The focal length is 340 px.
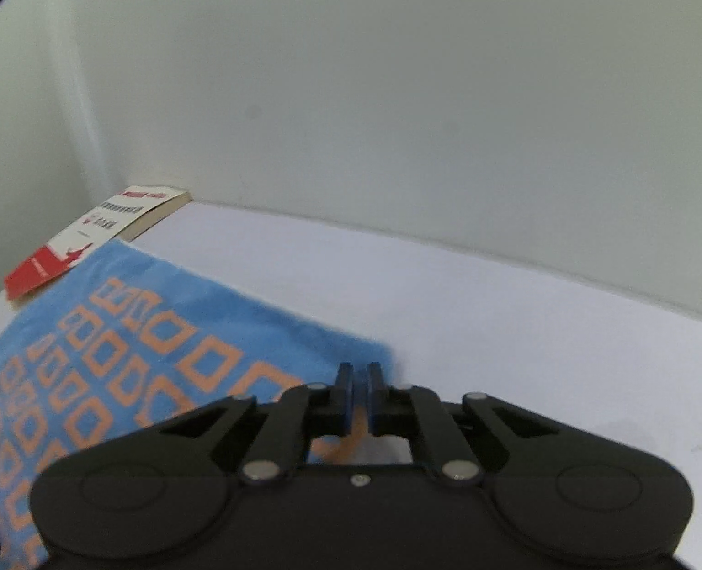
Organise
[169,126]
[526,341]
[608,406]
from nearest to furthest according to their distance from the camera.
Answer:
[608,406]
[526,341]
[169,126]

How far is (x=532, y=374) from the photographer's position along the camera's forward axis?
18.5 cm

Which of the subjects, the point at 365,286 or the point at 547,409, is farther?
the point at 365,286

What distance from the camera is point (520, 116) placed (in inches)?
7.98

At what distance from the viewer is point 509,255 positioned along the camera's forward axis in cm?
27.2

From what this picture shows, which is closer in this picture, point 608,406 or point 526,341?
point 608,406

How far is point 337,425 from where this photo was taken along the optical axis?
92 millimetres

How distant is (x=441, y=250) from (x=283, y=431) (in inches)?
10.17

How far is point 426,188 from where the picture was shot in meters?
0.28

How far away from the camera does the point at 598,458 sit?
0.171 ft

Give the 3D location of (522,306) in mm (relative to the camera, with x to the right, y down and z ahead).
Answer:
(129, 15, 232)

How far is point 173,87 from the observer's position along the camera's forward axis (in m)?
0.33

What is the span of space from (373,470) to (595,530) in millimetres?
44

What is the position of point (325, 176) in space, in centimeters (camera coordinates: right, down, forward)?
(-2.6, -10.8, 32.3)

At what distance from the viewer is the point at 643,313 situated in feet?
0.69

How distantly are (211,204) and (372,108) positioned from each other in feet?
0.88

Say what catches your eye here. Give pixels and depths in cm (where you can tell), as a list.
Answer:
- towel [126,356]
- plain wall [401,105]: 24.3 cm

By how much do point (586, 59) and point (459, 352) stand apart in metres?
0.23
